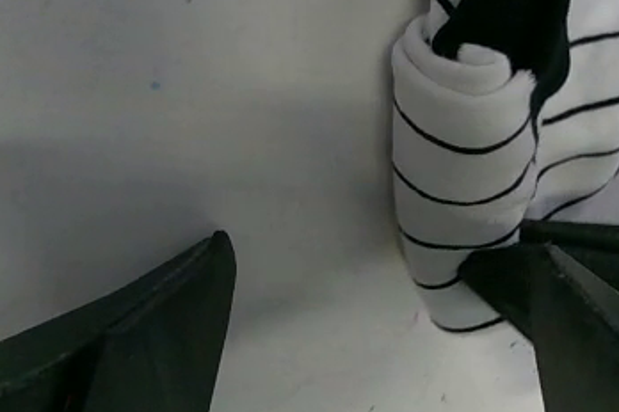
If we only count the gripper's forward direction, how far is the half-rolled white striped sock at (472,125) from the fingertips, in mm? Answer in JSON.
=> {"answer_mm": 17}
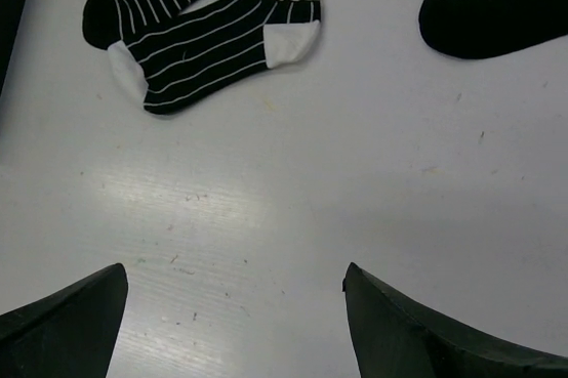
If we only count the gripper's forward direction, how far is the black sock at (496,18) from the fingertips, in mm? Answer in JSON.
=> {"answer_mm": 248}
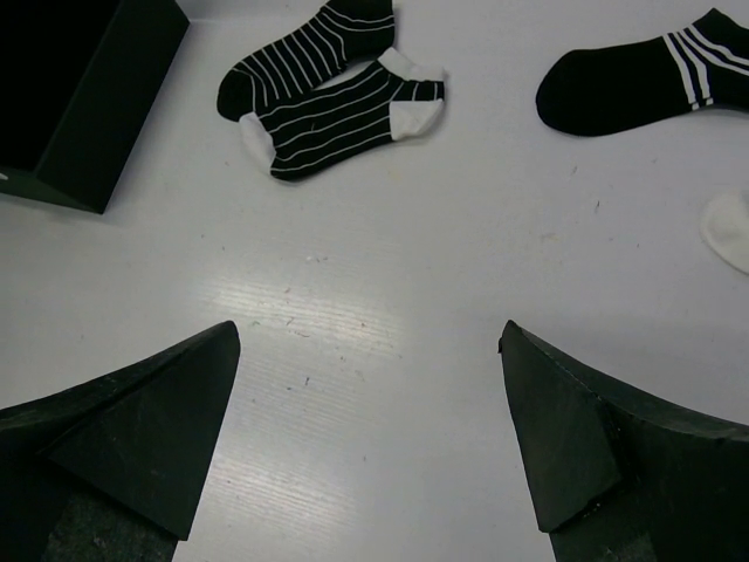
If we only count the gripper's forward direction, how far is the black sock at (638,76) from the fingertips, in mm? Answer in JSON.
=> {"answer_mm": 299}
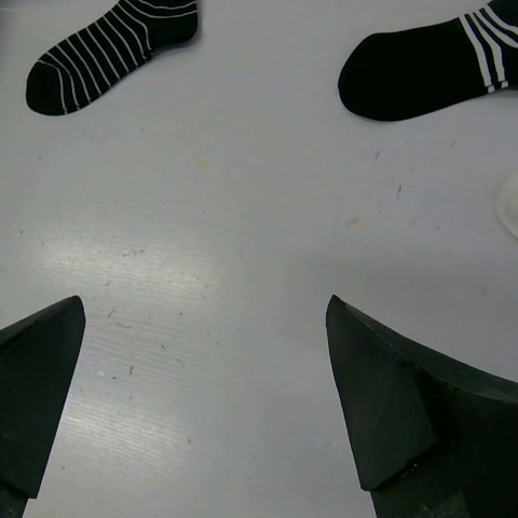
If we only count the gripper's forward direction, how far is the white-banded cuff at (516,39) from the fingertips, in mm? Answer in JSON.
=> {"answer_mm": 291}
